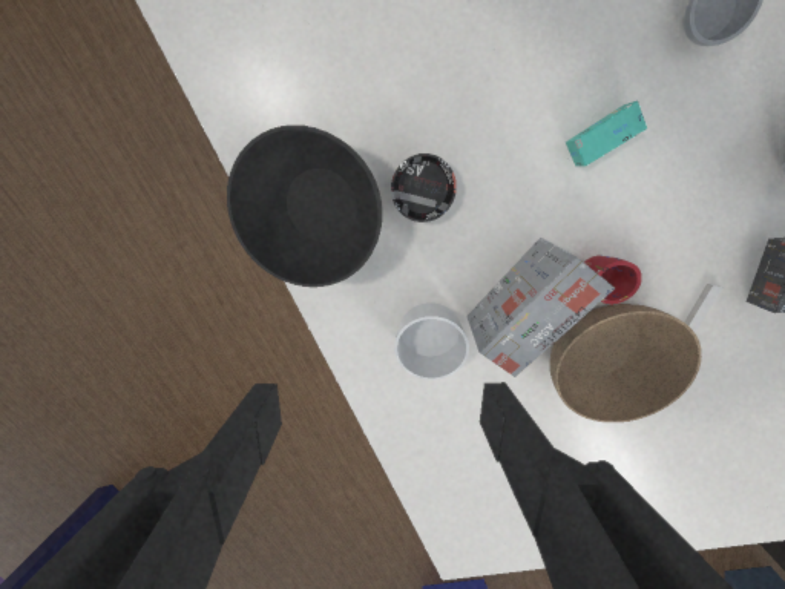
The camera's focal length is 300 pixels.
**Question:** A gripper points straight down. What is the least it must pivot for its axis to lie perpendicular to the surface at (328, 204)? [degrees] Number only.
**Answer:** 0

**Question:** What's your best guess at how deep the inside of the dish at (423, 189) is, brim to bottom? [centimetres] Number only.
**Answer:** 2.0

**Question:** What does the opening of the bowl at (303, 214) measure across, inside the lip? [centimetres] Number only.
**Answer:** 14.1

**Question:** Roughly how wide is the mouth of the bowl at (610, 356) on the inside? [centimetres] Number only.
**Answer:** 14.1

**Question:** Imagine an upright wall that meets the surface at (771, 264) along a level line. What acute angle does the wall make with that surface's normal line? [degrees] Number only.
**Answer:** 90

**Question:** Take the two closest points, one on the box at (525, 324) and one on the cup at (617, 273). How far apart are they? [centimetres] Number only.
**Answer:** 0.7

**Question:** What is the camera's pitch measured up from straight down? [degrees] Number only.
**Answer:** 23

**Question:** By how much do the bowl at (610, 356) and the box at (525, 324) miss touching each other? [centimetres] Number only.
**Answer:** 3.4

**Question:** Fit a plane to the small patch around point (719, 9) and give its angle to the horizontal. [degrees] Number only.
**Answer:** 0

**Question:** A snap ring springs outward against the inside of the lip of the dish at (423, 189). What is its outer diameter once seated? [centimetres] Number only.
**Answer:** 6.1

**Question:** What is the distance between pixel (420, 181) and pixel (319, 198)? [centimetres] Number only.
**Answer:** 11.2

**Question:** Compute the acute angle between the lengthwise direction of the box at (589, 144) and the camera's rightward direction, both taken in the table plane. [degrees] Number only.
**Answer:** 34

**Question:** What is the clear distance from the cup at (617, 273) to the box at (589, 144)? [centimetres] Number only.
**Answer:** 9.7

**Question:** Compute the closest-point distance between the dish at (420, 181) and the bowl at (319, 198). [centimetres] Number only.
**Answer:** 1.5

